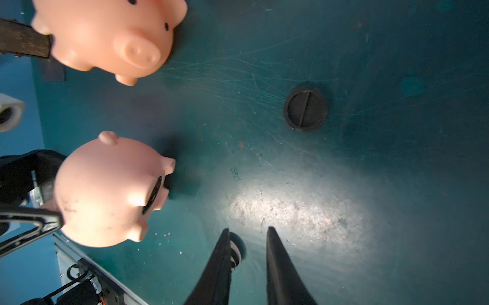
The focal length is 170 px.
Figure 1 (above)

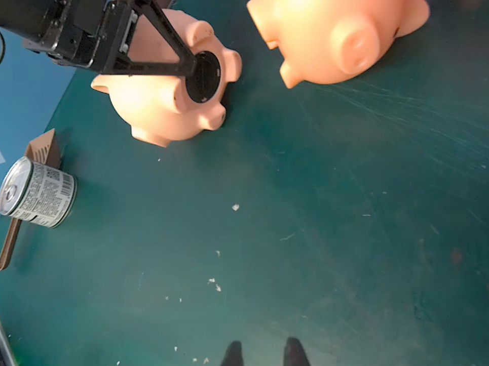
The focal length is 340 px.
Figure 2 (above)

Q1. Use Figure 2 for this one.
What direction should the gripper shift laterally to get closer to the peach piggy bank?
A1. right

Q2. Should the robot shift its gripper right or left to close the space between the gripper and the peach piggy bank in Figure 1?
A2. left

